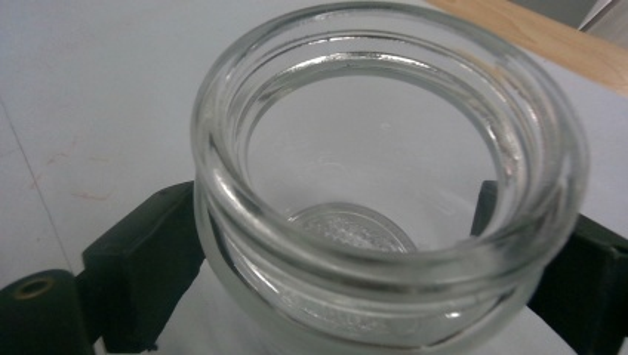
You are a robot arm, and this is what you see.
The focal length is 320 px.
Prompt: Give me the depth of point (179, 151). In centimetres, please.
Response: Along the camera's viewing axis, point (179, 151) is 17.6 cm out.

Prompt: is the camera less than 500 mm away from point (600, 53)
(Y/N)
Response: Y.

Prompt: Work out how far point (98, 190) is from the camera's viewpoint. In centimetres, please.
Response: From the lens, point (98, 190) is about 16.1 cm away.

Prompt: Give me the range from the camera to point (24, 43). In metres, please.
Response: From where the picture was taken, point (24, 43) is about 0.229 m away.

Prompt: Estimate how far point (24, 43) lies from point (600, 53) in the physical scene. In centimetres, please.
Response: Measured point to point, point (600, 53) and point (24, 43) are 43.6 cm apart.

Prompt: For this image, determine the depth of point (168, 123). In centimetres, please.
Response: Seen from the camera, point (168, 123) lies at a depth of 18.7 cm.

